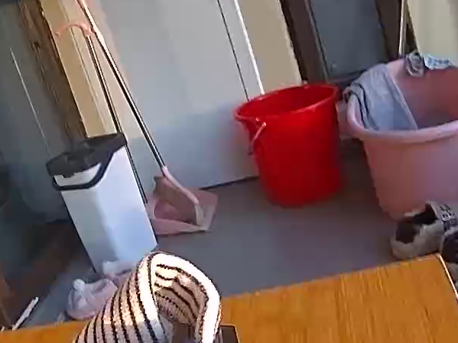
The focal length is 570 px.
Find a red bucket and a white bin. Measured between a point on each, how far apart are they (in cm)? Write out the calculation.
Red bucket: at (292, 125), depth ≈ 164.9 cm
White bin: at (97, 180), depth ≈ 159.1 cm
Offset in the image plane ≈ 58.3 cm
Depth offset = 164.9 - 159.1 = 5.8 cm
Straight-line distance = sqrt(offset in the image plane^2 + depth offset^2) = sqrt(58.3^2 + 5.8^2) = 58.6 cm
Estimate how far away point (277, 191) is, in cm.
179.6
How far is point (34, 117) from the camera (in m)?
1.958
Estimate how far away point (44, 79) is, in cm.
198.1
